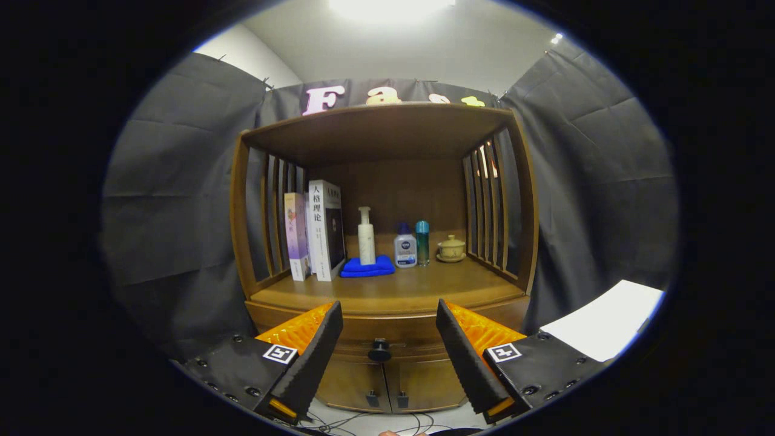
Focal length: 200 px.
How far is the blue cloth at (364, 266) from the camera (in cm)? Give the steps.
True size ≈ 13.0 cm
Opposite edges: (341, 269), (392, 264)
Size in the image = sqrt((392 - 341)^2 + (269 - 264)^2) = 51 px
Depth = focal length * true size / size in the image = 200 * 13.0 / 51 = 51.0 cm
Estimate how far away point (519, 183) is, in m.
0.30
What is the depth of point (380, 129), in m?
0.38
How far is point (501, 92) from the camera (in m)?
1.11
